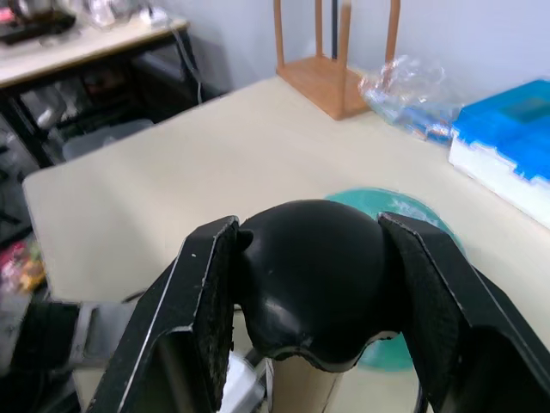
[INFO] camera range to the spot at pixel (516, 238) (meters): 0.43
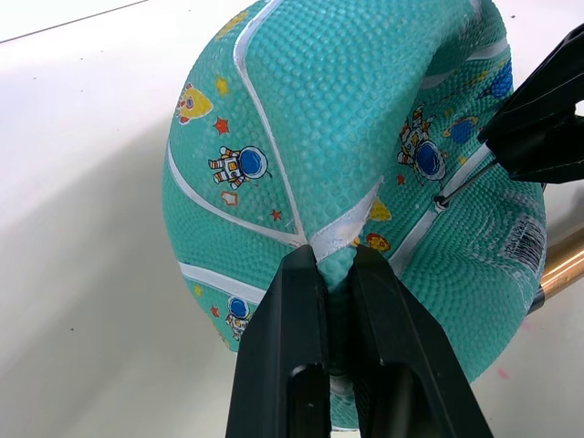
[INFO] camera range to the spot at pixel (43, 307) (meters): 0.20
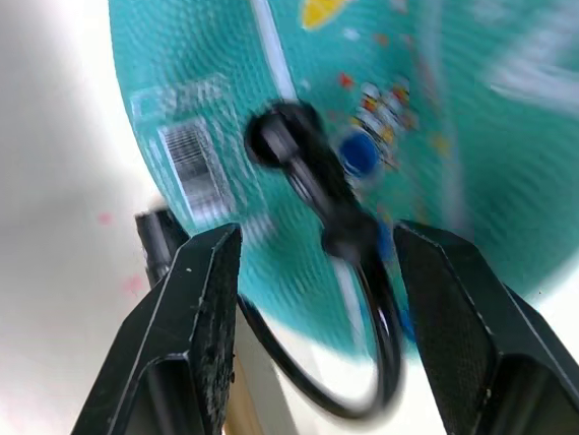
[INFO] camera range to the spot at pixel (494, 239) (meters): 0.09
